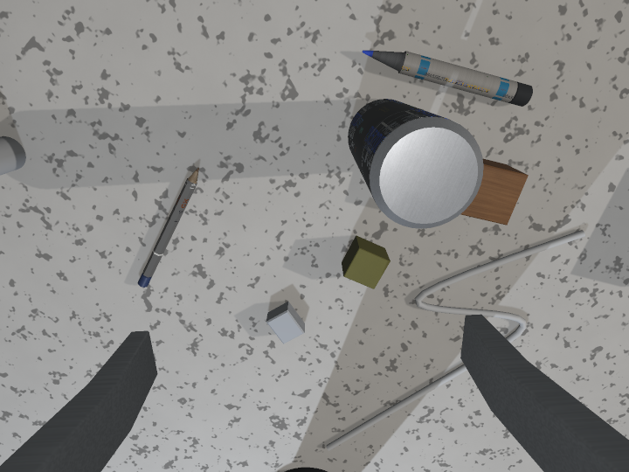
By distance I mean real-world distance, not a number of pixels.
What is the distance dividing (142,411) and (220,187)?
24.4 centimetres

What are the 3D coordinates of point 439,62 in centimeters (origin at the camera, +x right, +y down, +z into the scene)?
(8.6, -11.9, 28.8)

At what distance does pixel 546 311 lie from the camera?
37.5 centimetres

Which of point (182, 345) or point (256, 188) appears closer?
point (256, 188)

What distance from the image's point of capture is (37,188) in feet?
1.086

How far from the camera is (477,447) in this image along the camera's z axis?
1.425ft

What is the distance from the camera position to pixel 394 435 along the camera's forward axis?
16.83 inches

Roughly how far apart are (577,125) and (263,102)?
0.772ft

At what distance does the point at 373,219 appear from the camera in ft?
1.123

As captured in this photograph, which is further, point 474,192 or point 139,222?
point 139,222

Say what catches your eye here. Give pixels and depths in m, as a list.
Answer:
- pencil (169,229): 0.336 m
- cube (365,262): 0.326 m
- block (497,193): 0.296 m
- marker (455,76): 0.289 m
- can (415,163): 0.191 m

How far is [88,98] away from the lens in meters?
0.307

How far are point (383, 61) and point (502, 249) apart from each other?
0.182 metres

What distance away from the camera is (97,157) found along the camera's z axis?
0.322m

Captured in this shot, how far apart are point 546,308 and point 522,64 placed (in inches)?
8.20

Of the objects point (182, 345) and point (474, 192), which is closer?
point (474, 192)

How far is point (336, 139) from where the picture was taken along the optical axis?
31.9cm

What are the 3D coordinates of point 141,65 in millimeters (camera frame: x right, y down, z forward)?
(-123, -121, 299)
